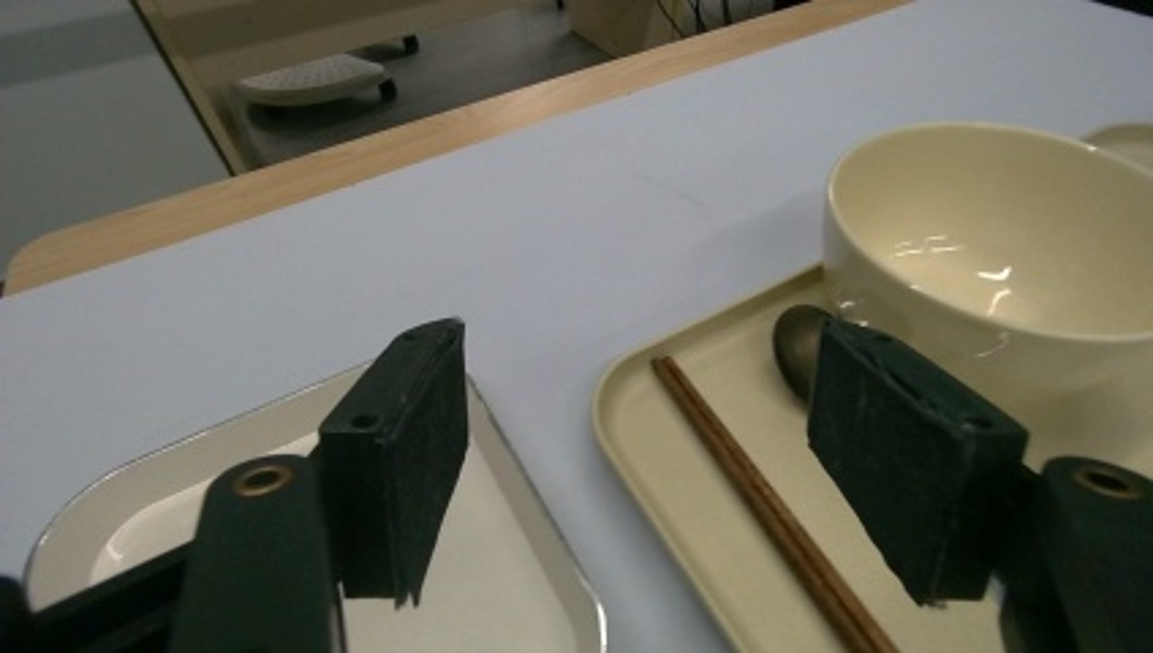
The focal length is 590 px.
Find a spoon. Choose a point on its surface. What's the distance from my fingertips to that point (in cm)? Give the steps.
Where the fingertips would meet: at (627, 365), depth ≈ 11.4 cm
Spoon: at (803, 319), depth ≈ 22.7 cm
Forward = object depth − fingertip depth = 22.7 − 11.4 = 11.3 cm
Right of the fingertips ≈ 7.7 cm
Down from the fingertips ≈ -1.0 cm
Total distance = √(forward² + right² + down²) = √(11.3² + 7.7² + (-1.0)²) = 13.7 cm
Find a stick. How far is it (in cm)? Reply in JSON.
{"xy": [847, 613], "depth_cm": 17.3}
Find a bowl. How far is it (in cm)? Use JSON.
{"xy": [991, 216], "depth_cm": 25.2}
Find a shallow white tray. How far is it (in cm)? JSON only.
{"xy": [507, 602], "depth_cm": 18.6}
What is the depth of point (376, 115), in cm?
166.5
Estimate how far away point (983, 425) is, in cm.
6.9
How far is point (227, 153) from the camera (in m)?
1.23
